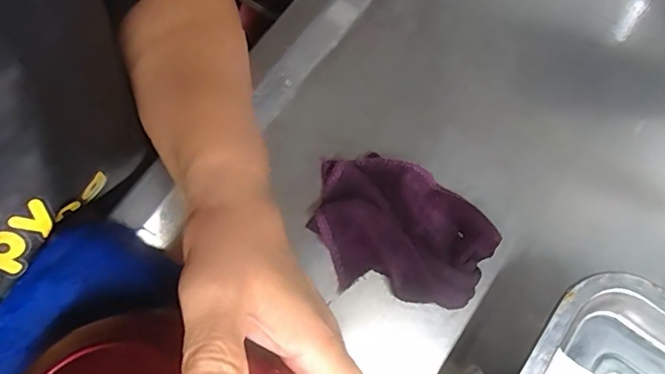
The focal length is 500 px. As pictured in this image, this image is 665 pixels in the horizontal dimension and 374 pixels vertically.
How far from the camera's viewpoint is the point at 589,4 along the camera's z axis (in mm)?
505

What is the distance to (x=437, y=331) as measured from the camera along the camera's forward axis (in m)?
0.326

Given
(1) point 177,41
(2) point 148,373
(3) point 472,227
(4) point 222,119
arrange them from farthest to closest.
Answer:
(3) point 472,227, (1) point 177,41, (4) point 222,119, (2) point 148,373

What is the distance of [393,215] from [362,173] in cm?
3.5

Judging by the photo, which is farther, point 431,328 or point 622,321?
point 431,328

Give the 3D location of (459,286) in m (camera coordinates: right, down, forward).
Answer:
(0.076, 0.060, 0.302)

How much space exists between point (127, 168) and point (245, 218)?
0.136 metres

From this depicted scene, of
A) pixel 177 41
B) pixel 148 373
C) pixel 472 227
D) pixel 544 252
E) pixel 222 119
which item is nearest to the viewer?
pixel 148 373

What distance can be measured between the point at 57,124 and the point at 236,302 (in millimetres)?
122

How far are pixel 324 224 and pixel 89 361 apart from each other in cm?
15.1

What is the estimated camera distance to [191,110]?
25.7cm

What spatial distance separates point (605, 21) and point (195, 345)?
510 mm

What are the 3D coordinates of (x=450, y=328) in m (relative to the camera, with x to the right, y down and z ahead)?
(0.076, 0.091, 0.325)

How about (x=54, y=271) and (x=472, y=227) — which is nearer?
(x=54, y=271)

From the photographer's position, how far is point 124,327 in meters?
0.210

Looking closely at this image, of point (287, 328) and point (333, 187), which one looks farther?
point (333, 187)

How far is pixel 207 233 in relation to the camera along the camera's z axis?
0.675 feet

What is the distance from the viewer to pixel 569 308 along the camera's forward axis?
259 millimetres

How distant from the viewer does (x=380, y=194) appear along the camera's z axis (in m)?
0.320

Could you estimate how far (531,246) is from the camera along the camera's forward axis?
54.8 centimetres

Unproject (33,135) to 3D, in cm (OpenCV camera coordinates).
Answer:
(-13.1, -2.2, 22.1)

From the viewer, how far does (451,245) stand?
0.313 metres

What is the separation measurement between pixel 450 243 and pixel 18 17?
0.817ft
